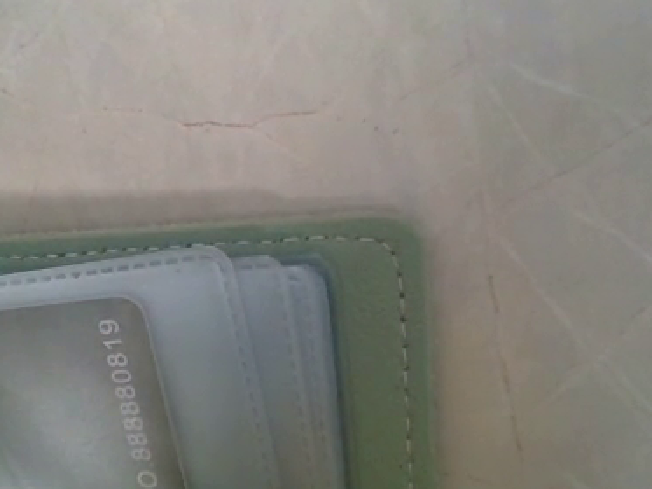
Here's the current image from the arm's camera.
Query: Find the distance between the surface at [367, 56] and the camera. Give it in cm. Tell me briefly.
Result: Close to 7.9 cm.
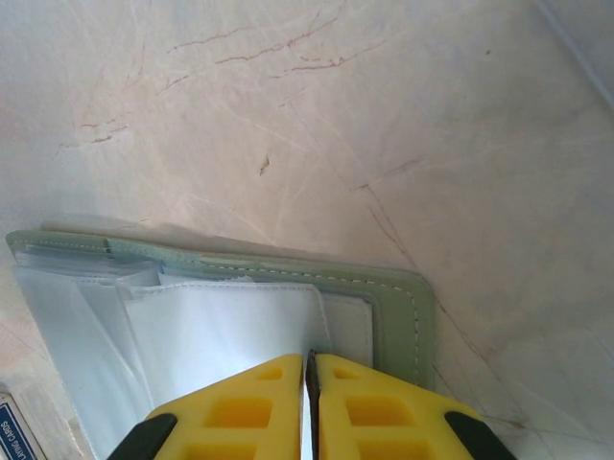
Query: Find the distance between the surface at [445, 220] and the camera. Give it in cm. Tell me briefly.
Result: Close to 7.0 cm.
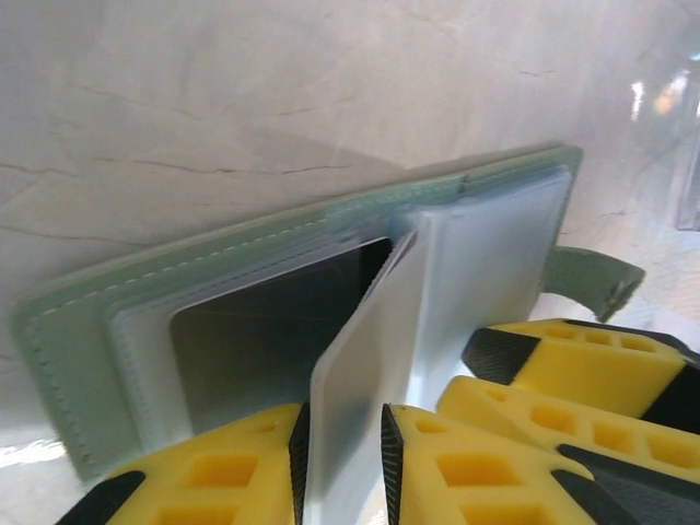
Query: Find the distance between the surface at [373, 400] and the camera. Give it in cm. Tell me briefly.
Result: Close to 11.2 cm.
